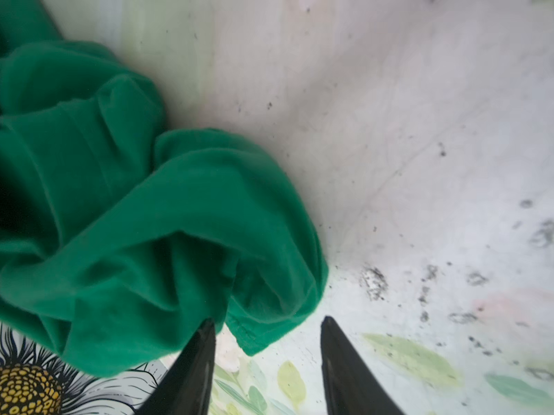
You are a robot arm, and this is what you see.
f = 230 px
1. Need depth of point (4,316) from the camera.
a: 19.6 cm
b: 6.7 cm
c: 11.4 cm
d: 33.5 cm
c
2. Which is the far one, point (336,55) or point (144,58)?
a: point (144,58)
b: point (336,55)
a
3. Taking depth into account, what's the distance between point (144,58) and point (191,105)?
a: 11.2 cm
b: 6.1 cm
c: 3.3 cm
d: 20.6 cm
c
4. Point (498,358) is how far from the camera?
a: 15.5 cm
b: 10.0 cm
b
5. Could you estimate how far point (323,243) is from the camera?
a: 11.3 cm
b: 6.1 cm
a
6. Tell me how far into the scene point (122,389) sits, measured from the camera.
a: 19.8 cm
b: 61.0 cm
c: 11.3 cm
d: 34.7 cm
d
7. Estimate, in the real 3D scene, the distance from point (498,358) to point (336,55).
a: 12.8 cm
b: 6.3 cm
a
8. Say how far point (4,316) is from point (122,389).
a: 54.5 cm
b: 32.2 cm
b
